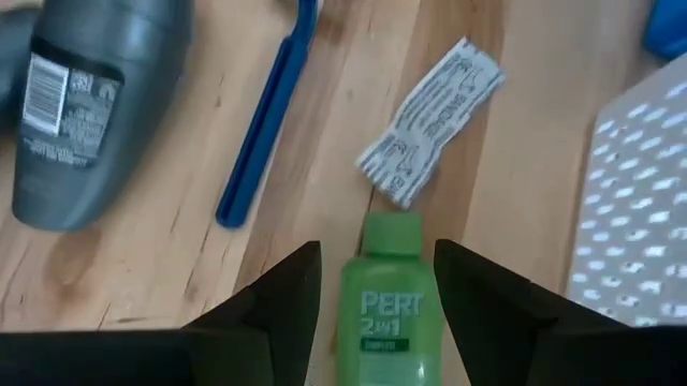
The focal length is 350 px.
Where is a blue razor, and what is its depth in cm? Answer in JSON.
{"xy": [263, 128], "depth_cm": 14.3}
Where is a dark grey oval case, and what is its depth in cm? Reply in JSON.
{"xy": [87, 107], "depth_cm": 11.8}
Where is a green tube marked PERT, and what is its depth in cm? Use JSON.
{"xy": [383, 311], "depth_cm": 12.3}
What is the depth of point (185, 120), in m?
0.149
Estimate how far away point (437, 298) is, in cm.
12.6
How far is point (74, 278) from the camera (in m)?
0.135
